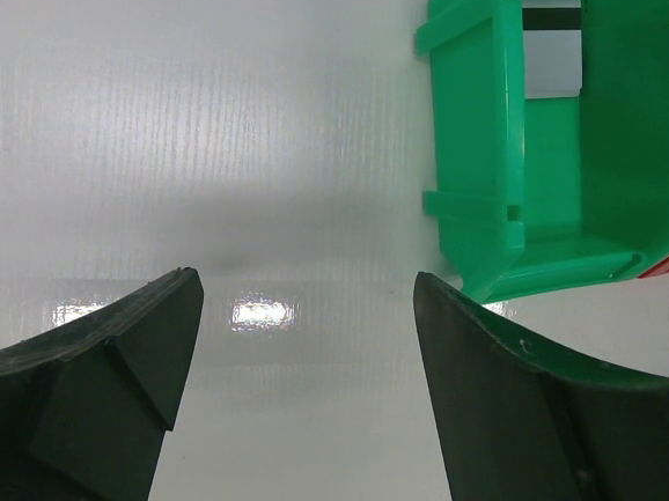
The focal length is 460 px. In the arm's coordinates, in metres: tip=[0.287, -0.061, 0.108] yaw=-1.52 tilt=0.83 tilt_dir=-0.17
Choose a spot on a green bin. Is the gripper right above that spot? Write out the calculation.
Green bin: pixel (560, 194)
Where the gripper would land: (270, 242)
Error right in the image ~ 0.179 m
Error up in the image ~ 0.026 m
Image right, in the arm's axes = (cos(yaw), sin(yaw)) = (cos(-1.52), sin(-1.52)) = (0.051, -0.999)
Image up, in the arm's axes = (-sin(yaw), cos(yaw)) = (0.999, 0.051)
Move = error right * image right + error up * image up = 0.179 * (0.051, -0.999) + 0.026 * (0.999, 0.051) = (0.035, -0.177) m
Target = tip + move = (0.287, -0.061) + (0.035, -0.177) = (0.322, -0.238) m
Length of the move = sqrt(0.035**2 + (-0.177)**2) = 0.180 m
Lined up (within 0.02 m)? 0.180 >= 0.02, so no
